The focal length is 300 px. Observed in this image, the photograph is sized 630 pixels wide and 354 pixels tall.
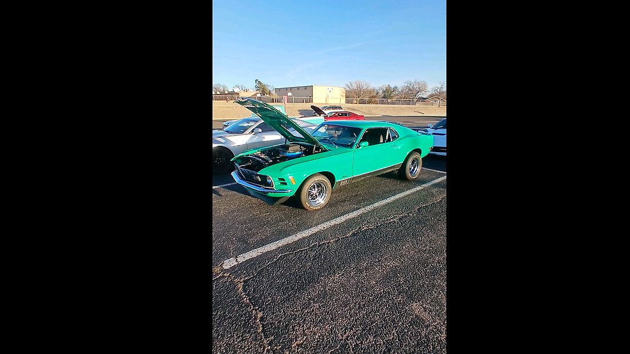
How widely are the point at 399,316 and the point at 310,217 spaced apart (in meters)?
2.05

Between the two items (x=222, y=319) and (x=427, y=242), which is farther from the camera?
(x=427, y=242)

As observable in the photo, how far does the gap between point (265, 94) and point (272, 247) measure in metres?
46.5

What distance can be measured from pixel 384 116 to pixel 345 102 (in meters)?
17.4

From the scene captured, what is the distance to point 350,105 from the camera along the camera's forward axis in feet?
151

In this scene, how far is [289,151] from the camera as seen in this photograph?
5.22 meters

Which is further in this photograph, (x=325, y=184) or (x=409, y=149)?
(x=409, y=149)

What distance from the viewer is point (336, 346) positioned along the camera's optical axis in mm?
1822

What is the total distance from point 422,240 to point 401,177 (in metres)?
2.68

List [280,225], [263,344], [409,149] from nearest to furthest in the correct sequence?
[263,344], [280,225], [409,149]

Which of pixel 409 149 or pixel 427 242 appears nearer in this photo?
pixel 427 242

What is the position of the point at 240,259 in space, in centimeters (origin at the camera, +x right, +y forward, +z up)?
(-70, 291, -78)

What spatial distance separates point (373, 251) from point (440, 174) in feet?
12.3

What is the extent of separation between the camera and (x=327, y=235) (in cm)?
334

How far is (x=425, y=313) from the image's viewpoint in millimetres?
2049

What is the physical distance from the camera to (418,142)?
5636mm

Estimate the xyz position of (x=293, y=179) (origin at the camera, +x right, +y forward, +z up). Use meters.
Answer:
(-0.28, 3.91, -0.03)

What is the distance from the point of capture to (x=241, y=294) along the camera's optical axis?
7.85ft

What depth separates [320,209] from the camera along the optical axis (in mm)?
4228

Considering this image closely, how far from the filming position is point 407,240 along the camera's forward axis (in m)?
3.12

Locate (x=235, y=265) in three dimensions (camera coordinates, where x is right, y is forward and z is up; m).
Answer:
(-0.72, 2.81, -0.80)

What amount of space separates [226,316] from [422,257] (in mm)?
1737

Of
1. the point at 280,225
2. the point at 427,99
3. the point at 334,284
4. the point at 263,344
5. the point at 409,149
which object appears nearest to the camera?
the point at 263,344
